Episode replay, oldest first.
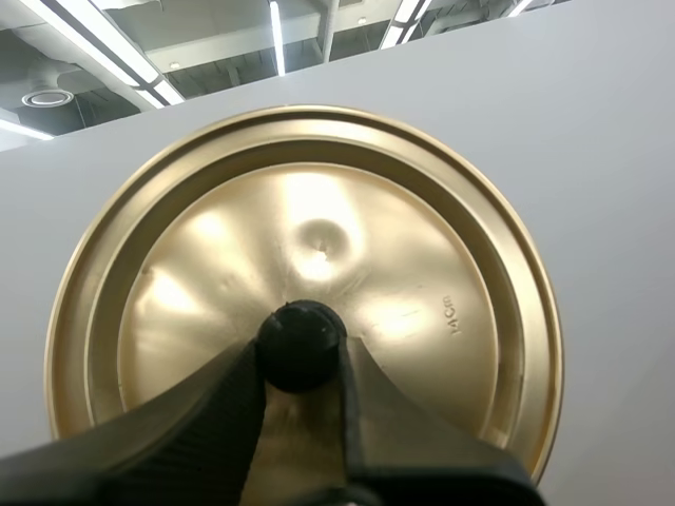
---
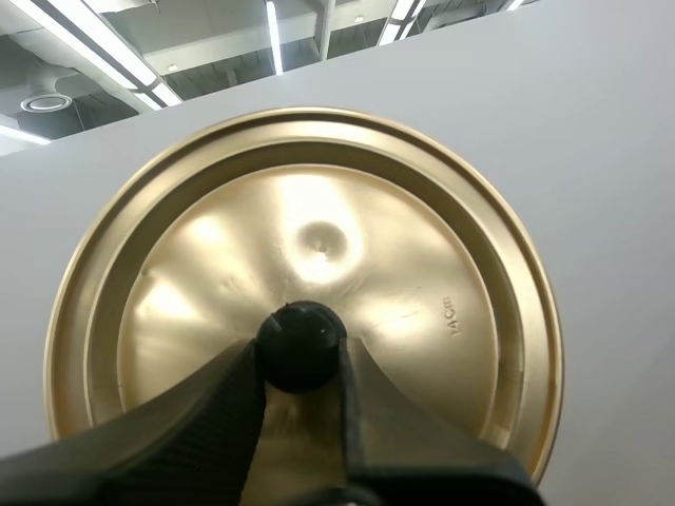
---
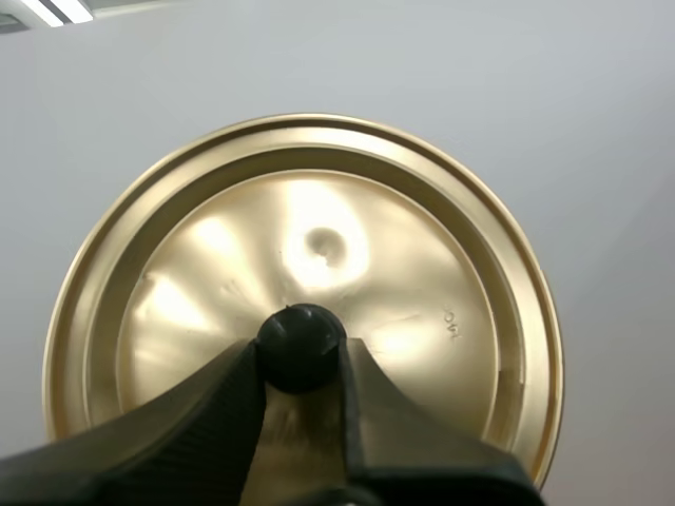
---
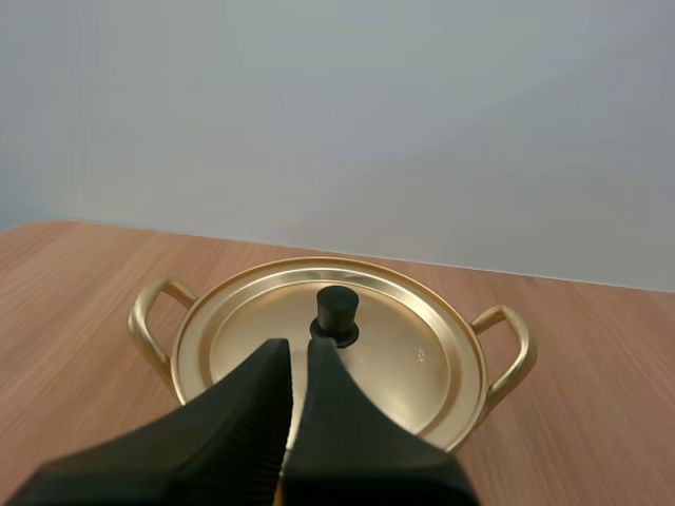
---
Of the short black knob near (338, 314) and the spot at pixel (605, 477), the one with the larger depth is the spot at pixel (605, 477).
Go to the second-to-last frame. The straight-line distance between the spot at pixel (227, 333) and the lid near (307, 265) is 3.8 cm.
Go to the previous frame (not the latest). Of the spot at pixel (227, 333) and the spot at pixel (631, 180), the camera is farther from the spot at pixel (631, 180).
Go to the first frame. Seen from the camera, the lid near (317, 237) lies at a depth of 15.9 cm.
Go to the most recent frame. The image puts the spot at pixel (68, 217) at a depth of 44.7 cm.
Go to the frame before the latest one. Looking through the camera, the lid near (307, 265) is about 15.6 cm away.
